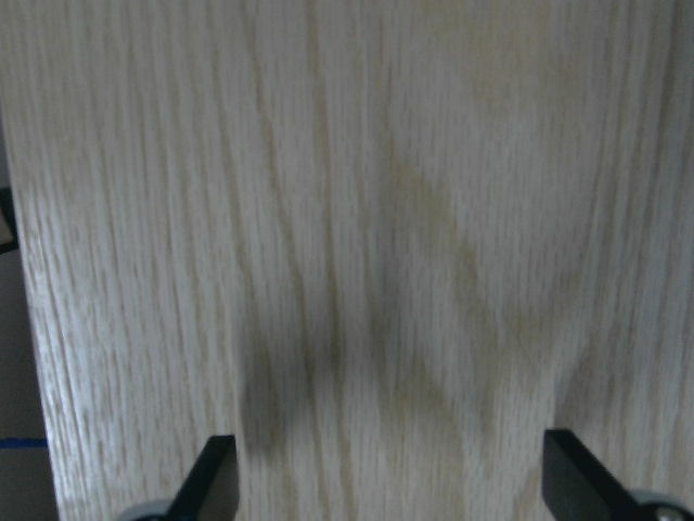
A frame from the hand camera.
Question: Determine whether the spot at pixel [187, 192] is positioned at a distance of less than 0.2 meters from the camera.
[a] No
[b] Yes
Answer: b

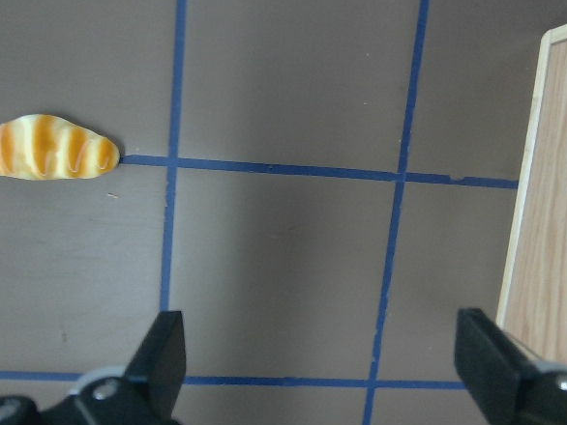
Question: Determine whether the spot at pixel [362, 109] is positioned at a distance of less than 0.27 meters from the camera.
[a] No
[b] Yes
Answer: a

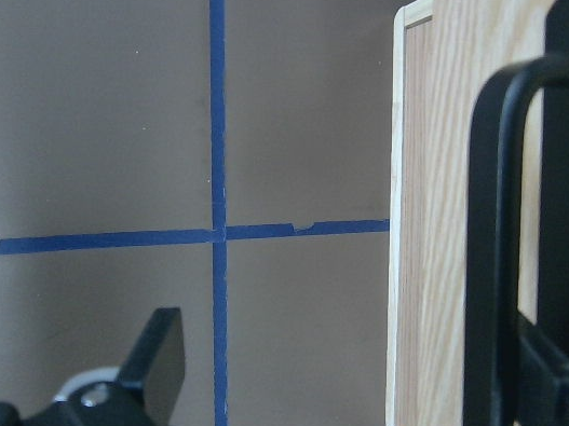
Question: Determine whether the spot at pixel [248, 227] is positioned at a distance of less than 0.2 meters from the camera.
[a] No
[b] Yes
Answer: a

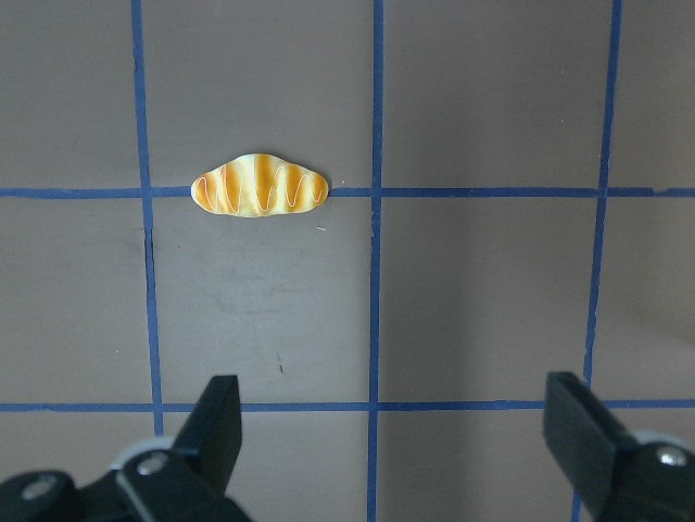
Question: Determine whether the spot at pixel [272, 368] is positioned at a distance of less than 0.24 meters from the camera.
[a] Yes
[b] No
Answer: b

